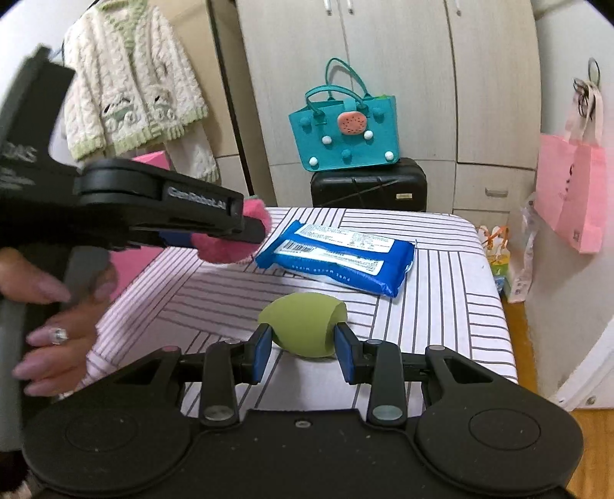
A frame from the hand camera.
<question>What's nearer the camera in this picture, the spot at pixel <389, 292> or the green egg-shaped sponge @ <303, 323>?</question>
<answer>green egg-shaped sponge @ <303, 323></answer>
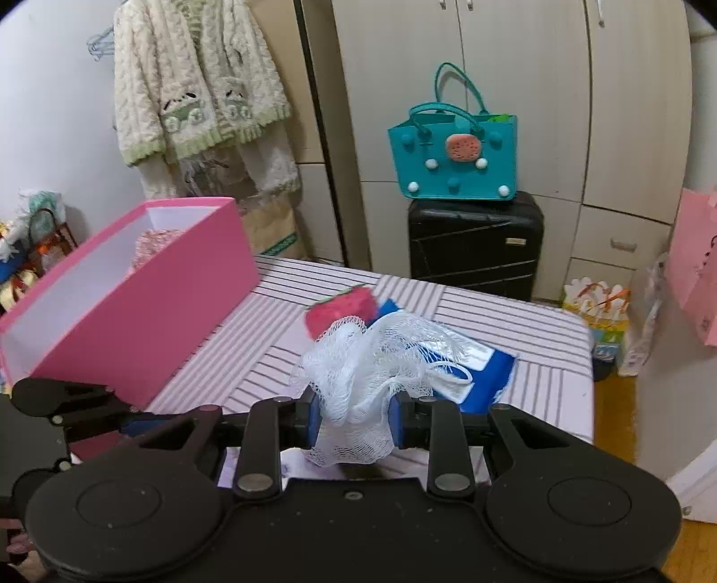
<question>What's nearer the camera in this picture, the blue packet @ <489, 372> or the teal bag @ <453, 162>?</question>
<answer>blue packet</answer>
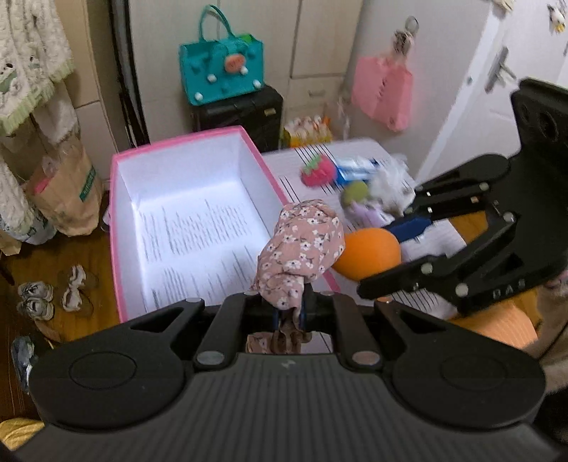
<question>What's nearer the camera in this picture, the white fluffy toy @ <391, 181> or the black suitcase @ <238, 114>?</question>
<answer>white fluffy toy</answer>
